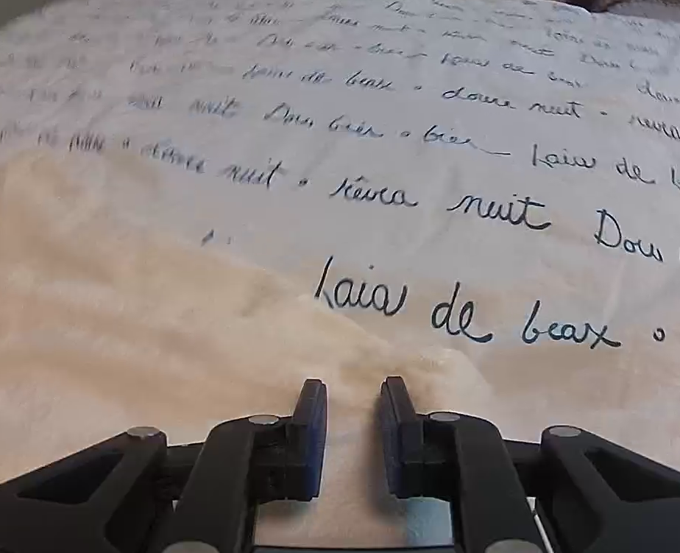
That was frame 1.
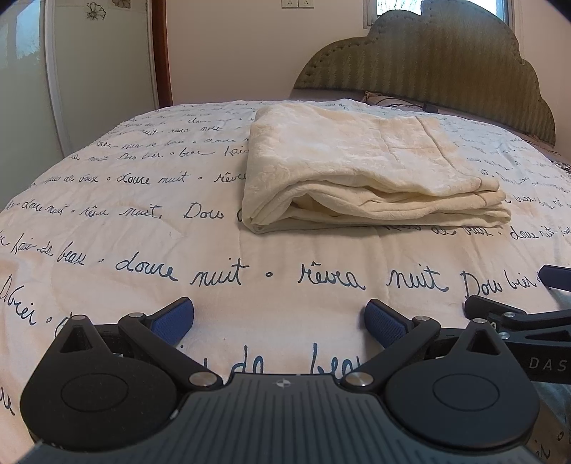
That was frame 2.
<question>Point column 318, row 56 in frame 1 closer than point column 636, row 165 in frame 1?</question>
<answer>no</answer>
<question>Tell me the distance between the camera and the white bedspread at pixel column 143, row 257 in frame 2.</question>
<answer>0.175 meters</answer>
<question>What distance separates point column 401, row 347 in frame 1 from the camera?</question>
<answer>0.181 meters</answer>
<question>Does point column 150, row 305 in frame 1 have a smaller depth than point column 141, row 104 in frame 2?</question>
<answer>yes</answer>
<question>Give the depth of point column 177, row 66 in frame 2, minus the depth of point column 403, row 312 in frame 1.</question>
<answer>1.010 meters</answer>
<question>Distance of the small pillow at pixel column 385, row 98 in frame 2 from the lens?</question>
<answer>1.144 meters</answer>
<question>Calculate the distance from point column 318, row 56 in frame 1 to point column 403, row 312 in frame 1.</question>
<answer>0.296 meters</answer>
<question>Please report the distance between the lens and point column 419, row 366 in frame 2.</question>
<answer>0.062 meters</answer>
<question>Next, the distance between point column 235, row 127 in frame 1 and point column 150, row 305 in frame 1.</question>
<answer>0.174 meters</answer>
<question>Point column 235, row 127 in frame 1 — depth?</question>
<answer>0.338 meters</answer>
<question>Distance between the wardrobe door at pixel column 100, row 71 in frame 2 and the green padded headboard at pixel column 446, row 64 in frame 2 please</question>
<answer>1.772 meters</answer>
